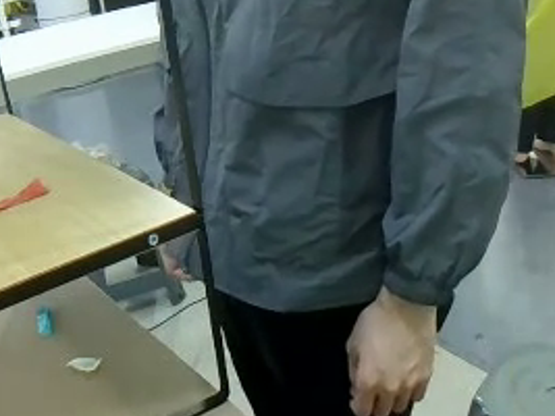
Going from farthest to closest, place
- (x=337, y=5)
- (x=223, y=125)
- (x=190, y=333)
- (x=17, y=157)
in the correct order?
1. (x=190, y=333)
2. (x=223, y=125)
3. (x=17, y=157)
4. (x=337, y=5)

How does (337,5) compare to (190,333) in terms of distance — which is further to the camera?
(190,333)

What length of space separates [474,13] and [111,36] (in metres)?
1.72

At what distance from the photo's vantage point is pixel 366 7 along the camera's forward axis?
23.16 inches

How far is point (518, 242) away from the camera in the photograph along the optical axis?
2404mm

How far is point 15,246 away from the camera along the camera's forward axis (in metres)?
0.47

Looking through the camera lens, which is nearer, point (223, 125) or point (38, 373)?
point (38, 373)

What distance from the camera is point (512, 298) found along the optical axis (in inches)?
82.53

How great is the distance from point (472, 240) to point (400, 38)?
172 mm

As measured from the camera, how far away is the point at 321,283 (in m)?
0.69

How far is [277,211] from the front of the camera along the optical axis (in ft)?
2.21

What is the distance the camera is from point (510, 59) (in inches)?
21.64

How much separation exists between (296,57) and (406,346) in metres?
0.26

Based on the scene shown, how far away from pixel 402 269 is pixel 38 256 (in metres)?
0.29

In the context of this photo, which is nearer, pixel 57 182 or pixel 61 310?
pixel 57 182

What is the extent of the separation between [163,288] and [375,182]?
185.3 cm

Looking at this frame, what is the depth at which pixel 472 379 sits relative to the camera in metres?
1.84

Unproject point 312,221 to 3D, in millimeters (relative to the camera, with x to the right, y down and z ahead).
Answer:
(32, 12, 665)

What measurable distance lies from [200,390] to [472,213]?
0.26 m

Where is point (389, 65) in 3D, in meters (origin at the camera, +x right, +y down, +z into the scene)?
(0.094, -0.118, 0.609)

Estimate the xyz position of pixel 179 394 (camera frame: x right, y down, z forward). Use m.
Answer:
(-0.076, 0.147, 0.576)

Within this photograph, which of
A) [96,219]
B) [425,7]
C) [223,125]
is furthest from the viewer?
[223,125]

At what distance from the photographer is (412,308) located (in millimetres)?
619
